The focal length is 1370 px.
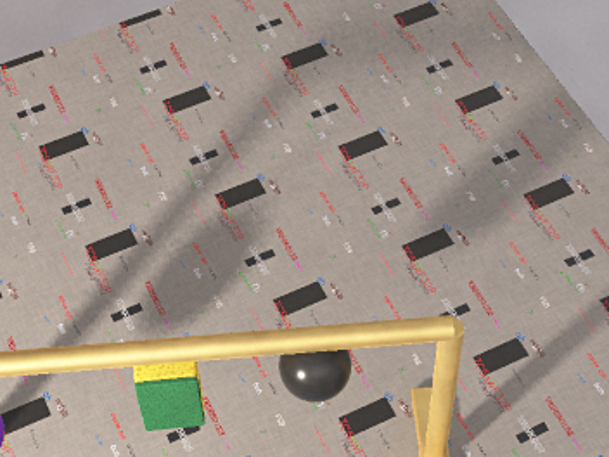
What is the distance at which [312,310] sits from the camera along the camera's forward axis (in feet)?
5.077

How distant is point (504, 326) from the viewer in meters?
1.531

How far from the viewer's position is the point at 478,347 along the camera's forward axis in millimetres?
1517

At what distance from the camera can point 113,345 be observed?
1.205 metres

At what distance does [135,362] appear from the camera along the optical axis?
3.950ft

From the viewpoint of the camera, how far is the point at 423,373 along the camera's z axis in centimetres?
149.9

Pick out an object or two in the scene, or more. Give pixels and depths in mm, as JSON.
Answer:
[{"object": "ball", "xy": [315, 374], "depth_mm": 1221}, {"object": "sponge", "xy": [170, 395], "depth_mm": 1229}]

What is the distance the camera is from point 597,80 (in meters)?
2.712
